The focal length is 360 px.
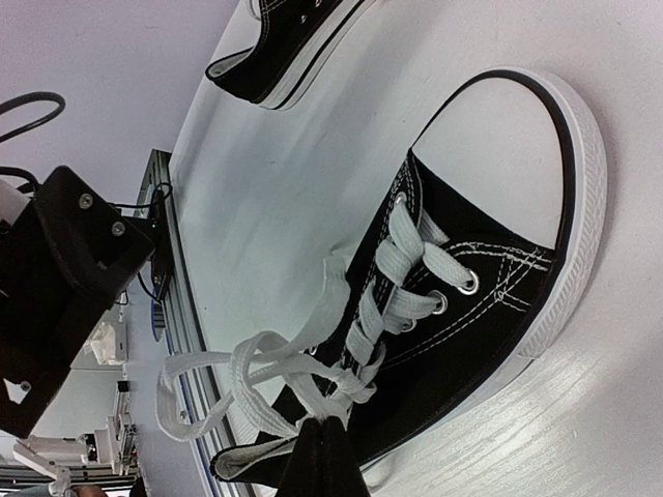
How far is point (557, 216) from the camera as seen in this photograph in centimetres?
9.2

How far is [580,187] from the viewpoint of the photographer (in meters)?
0.088

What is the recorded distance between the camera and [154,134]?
58.7 centimetres

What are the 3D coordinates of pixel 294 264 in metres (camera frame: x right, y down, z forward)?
(-0.021, 0.011, 0.253)

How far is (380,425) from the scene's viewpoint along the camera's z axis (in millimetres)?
141

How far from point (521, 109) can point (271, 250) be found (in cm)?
21.6

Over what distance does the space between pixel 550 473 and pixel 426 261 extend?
0.103 meters

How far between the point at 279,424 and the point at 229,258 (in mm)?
247

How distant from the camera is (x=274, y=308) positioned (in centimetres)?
26.9

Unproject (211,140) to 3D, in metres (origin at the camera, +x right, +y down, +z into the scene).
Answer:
(-0.145, -0.140, 0.431)

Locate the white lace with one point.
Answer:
[259,373]

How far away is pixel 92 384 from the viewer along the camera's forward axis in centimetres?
145.5

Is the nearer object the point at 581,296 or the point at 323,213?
the point at 581,296

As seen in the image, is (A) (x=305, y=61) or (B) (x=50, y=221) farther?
(A) (x=305, y=61)

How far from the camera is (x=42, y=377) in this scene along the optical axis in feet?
0.416

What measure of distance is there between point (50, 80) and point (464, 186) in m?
0.643

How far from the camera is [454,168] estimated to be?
0.375 feet

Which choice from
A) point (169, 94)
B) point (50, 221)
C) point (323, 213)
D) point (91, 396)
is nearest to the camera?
point (50, 221)
